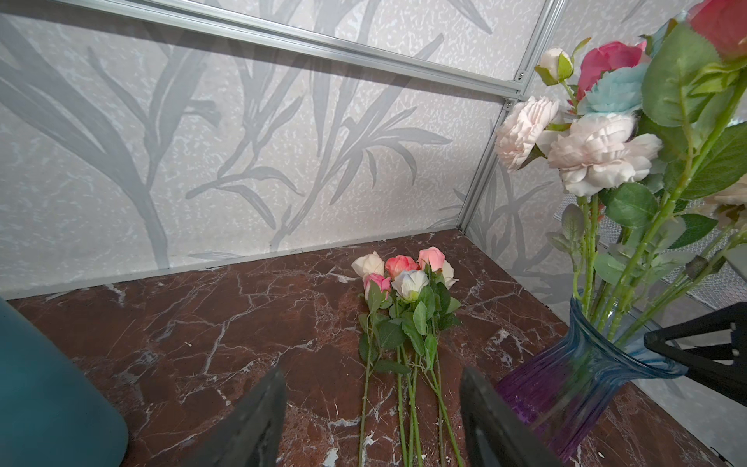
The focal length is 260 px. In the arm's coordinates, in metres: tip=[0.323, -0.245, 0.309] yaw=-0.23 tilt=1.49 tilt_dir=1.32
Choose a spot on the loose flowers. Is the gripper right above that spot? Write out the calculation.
Loose flowers: pixel (405, 320)
Going straight down, the gripper lands: below the image
Offset right in the image ≈ 0.120 m
Offset up in the image ≈ 0.269 m
Image right, in the arm's axes = (cos(yaw), sin(yaw)) = (cos(-0.23), sin(-0.23)) = (0.974, -0.228)
Image up, in the arm's axes = (-sin(yaw), cos(yaw)) = (0.228, 0.974)
Move = offset right · image right + offset up · image up = 0.120 · (0.974, -0.228) + 0.269 · (0.228, 0.974) = (0.178, 0.235) m
New position = tip + move = (0.323, -0.245) + (0.178, 0.235) = (0.501, -0.010) m
Length of the move = √(0.178² + 0.235²) = 0.295 m
Lined up (within 0.02 m)? 0.295 ≥ 0.02, so no
